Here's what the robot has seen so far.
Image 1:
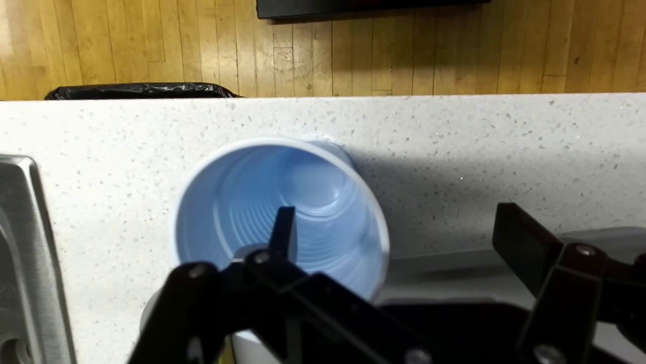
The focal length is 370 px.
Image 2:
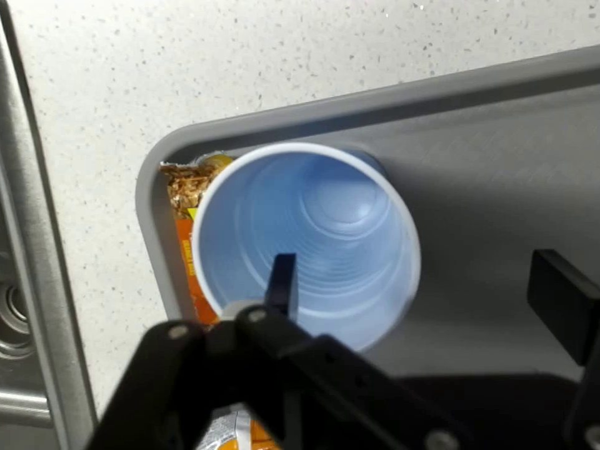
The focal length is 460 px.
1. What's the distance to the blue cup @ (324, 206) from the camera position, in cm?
Roughly 28.0 centimeters.
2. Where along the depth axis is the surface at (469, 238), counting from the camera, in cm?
Roughly 27.2 centimeters.
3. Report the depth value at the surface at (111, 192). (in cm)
Roughly 32.3 centimeters.
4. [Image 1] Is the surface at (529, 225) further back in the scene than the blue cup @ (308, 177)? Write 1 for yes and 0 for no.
0
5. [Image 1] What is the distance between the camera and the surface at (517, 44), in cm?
Roughly 96.0 centimeters.
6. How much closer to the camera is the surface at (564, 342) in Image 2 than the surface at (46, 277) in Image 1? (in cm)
16.5 centimeters.
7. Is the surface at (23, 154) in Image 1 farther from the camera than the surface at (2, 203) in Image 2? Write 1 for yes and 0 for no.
0
